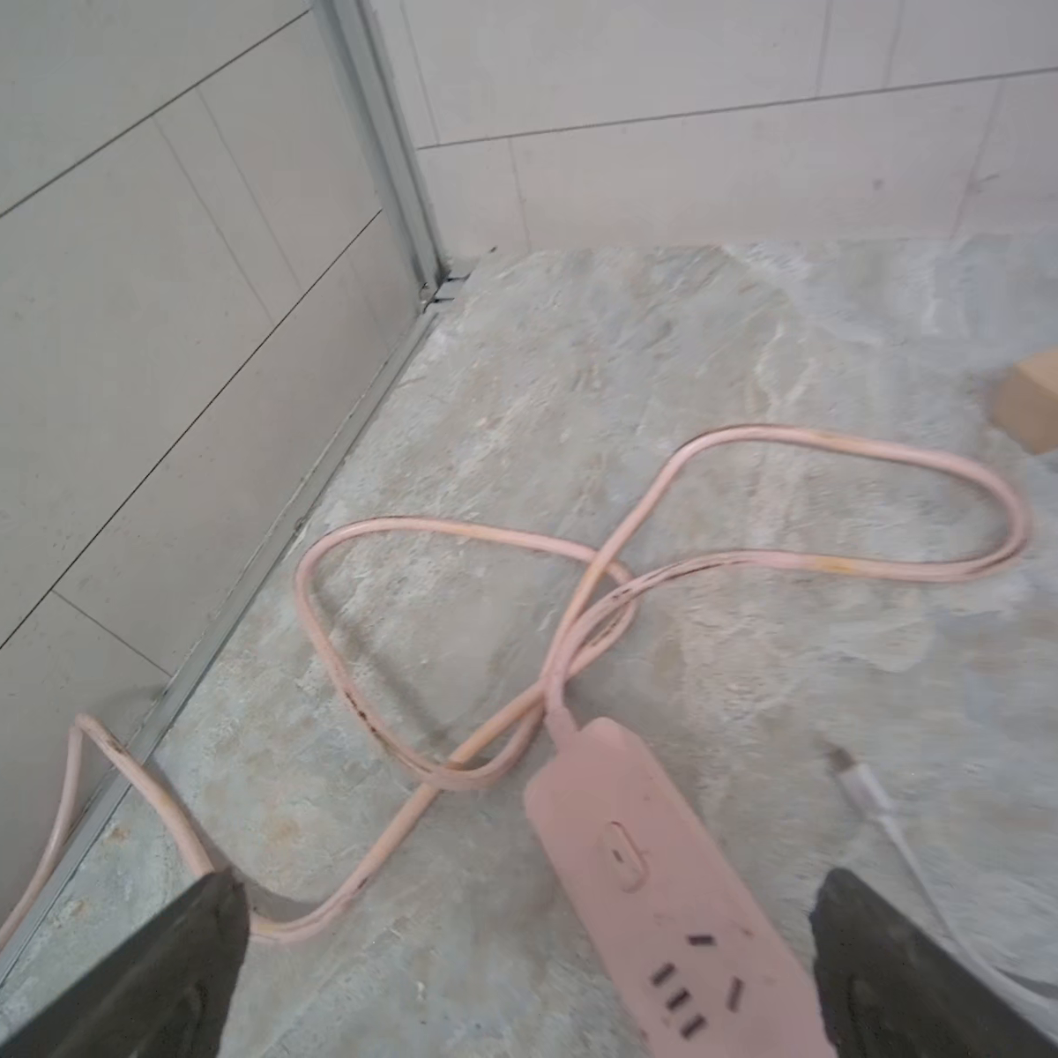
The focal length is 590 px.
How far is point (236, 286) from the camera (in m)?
0.349
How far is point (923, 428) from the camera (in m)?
0.280
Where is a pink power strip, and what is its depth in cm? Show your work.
Position in the image: (710, 979)
Edges: (603, 963), (733, 872)
Size in the image = sqrt((733 - 603)^2 + (963 - 872)^2) = 159 px
Actual size ≈ 4.7 cm
Distance from the camera = focal length * actual size / size in the image = 590 * 4.7 / 159 = 17.4 cm
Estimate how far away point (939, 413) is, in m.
0.283
